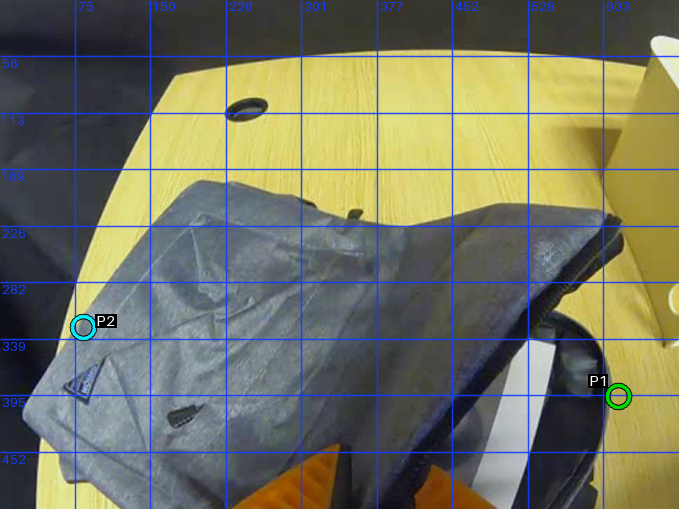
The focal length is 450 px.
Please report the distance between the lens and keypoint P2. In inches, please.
12.7 in.

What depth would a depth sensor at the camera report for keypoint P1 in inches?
11.0 in.

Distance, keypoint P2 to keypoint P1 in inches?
17.3 in.

